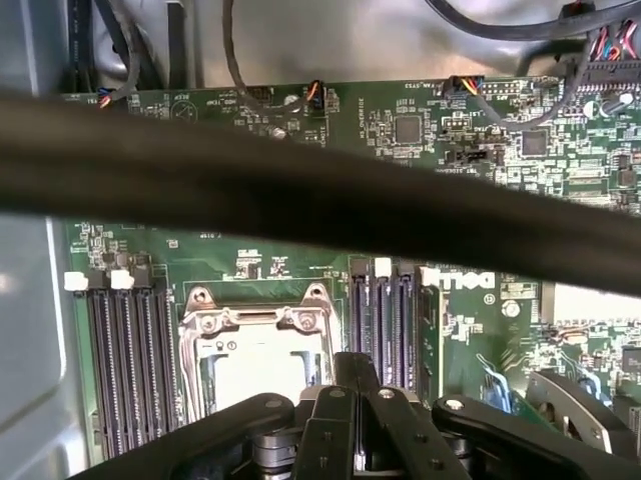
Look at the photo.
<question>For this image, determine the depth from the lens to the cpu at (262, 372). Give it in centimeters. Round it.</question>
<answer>From the look of it, the cpu at (262, 372) is 18 centimetres from the camera.</answer>
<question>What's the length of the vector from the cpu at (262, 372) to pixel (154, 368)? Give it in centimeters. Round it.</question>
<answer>The estimated distance from pixel (154, 368) to the cpu at (262, 372) is 5 centimetres.</answer>
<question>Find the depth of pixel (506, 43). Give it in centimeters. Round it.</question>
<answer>Measured from the camera, pixel (506, 43) is 19 centimetres away.</answer>
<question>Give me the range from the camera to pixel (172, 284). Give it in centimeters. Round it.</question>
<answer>The image puts pixel (172, 284) at a depth of 19 centimetres.</answer>
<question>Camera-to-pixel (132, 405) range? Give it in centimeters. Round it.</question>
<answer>Pixel (132, 405) is at a depth of 19 centimetres.</answer>
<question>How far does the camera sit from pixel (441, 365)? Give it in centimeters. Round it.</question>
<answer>The camera is separated from pixel (441, 365) by 18 centimetres.</answer>
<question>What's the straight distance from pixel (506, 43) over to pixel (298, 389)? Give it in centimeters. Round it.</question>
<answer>The straight-line distance between pixel (506, 43) and pixel (298, 389) is 19 centimetres.</answer>
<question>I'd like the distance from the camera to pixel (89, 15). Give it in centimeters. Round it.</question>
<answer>Relative to the camera, pixel (89, 15) sits at a depth of 19 centimetres.</answer>
